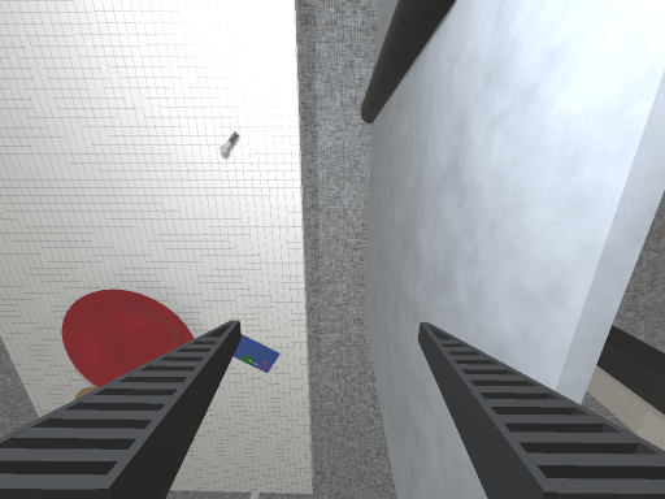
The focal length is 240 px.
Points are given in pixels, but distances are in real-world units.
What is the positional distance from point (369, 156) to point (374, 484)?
209.3 centimetres

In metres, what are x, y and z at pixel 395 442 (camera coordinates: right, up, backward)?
(0.151, -0.464, -0.585)

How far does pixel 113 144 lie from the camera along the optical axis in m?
0.352

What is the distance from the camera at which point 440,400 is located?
1.087 ft

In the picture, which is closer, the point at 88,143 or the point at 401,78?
the point at 88,143

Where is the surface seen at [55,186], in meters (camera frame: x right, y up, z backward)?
(-0.423, 0.096, -0.371)

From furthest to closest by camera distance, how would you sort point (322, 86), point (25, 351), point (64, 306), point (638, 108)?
point (322, 86), point (25, 351), point (64, 306), point (638, 108)

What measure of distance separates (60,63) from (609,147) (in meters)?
0.576

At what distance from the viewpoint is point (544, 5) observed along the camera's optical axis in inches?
6.61

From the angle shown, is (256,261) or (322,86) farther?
(322,86)

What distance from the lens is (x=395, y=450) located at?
0.584 metres

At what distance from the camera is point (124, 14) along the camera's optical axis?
30.6cm

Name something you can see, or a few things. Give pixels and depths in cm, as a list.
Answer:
- bolt (229,143): 33.9 cm
- card (256,354): 45.3 cm
- plate (118,333): 44.2 cm

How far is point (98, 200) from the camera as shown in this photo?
0.376m

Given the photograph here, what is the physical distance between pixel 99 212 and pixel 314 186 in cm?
79.4

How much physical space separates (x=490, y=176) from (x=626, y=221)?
11.5cm

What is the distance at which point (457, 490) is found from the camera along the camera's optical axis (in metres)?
0.284

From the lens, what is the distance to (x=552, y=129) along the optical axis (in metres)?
0.161
